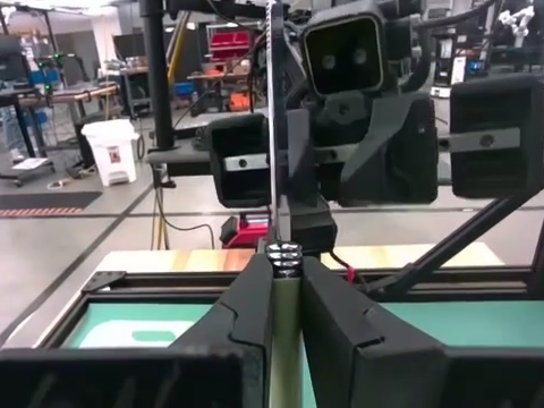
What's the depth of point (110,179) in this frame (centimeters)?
~360.4 cm
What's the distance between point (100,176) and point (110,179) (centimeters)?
~10.4 cm
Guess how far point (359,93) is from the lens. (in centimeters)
~21.5 cm
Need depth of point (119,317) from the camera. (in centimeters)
~56.0 cm
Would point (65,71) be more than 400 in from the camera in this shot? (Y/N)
N
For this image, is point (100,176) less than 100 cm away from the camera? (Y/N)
N
